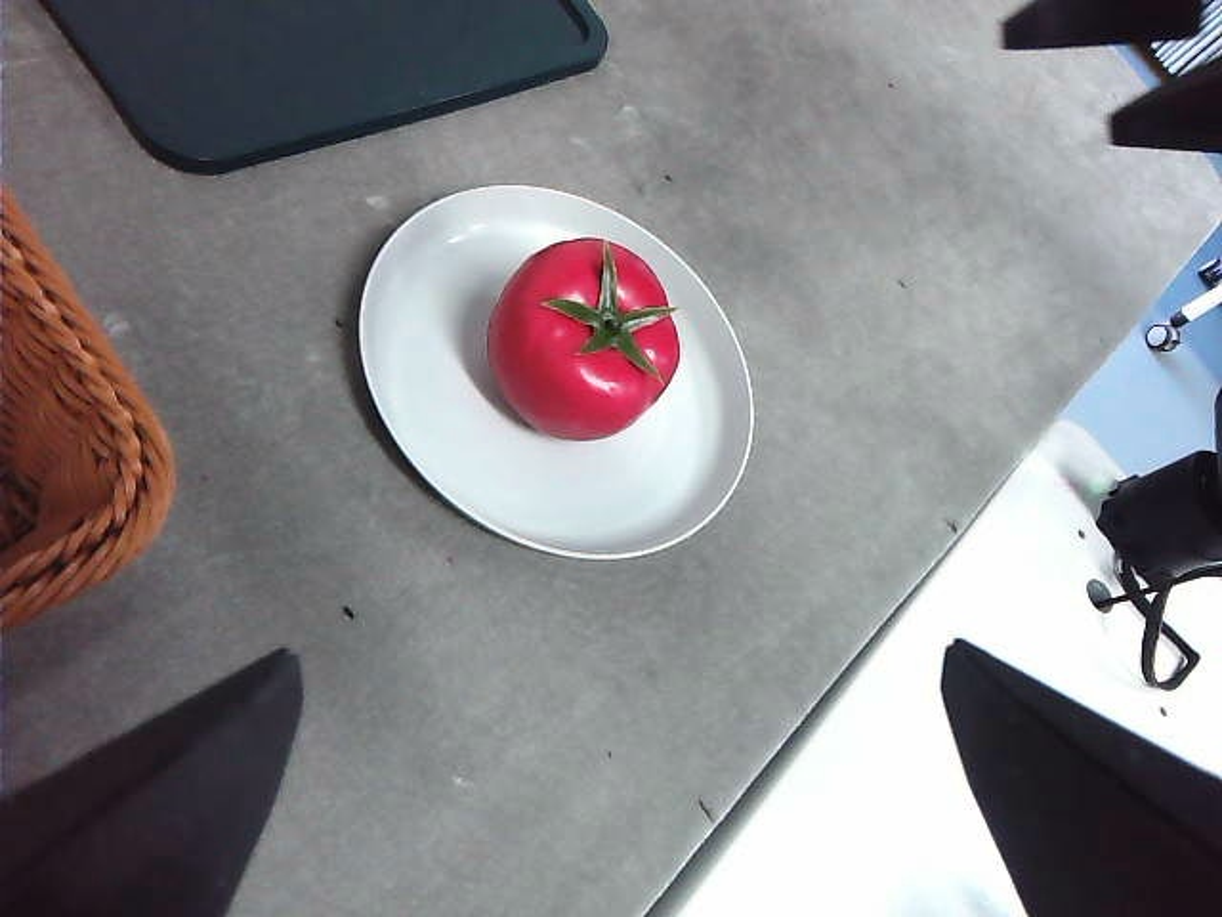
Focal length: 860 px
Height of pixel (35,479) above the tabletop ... 1.9 centimeters.
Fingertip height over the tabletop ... 21.1 centimeters.
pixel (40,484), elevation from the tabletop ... 2.1 centimeters.
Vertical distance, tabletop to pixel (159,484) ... 6.2 centimeters.
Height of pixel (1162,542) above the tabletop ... 2.8 centimeters.
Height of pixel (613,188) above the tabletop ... 0.0 centimeters.
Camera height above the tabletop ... 32.2 centimeters.
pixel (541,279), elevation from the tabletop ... 5.8 centimeters.
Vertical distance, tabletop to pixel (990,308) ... 0.0 centimeters.
